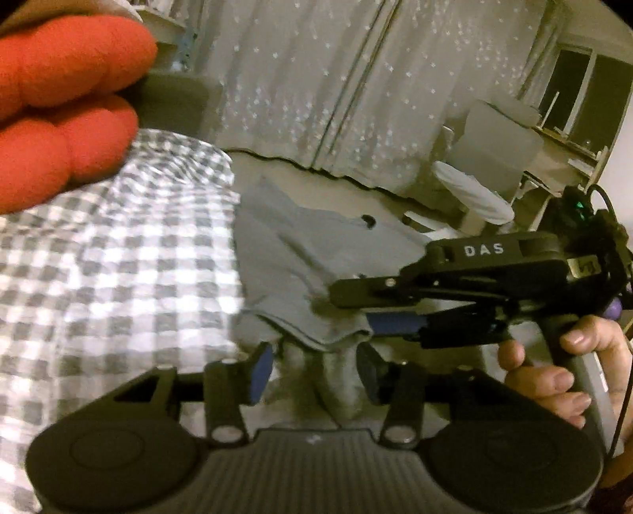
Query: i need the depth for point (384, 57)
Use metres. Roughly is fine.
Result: 1.37 m
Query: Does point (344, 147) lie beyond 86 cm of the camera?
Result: yes
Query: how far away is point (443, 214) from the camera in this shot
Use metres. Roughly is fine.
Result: 2.10 m
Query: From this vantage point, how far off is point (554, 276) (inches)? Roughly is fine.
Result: 5 in
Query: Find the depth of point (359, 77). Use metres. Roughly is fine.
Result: 1.44 m
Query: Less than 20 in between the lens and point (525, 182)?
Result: no
